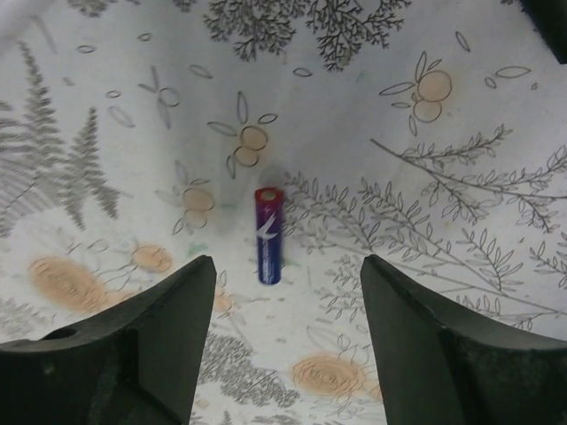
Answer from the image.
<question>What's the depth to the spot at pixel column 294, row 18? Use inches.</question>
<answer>4.4</answer>
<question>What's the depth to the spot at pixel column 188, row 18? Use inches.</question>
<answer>4.5</answer>
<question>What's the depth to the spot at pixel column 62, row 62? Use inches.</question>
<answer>5.1</answer>
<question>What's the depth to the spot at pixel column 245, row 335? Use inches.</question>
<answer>7.9</answer>
